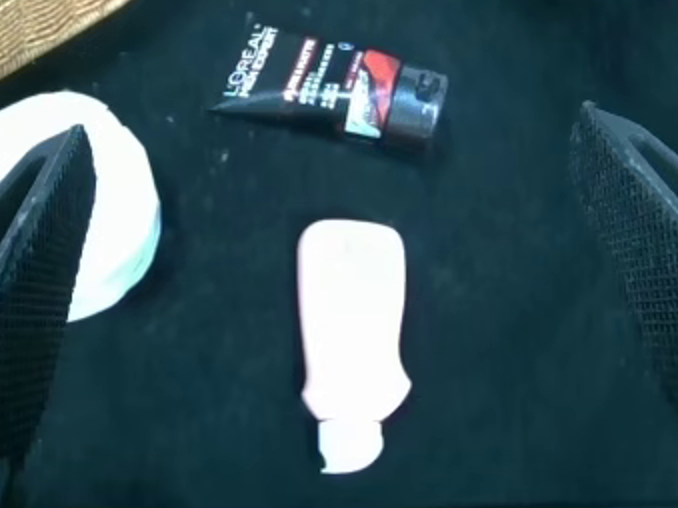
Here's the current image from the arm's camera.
<question>Tell me the distance from the camera to the pink bottle. (in centimeters)</question>
<answer>30.2 cm</answer>
<question>How wide must the gripper open to fit around the pink bottle? (in centimeters)</question>
<answer>4.7 cm</answer>
<question>Figure out the length of the pink bottle. (in centimeters)</question>
<answer>11.3 cm</answer>
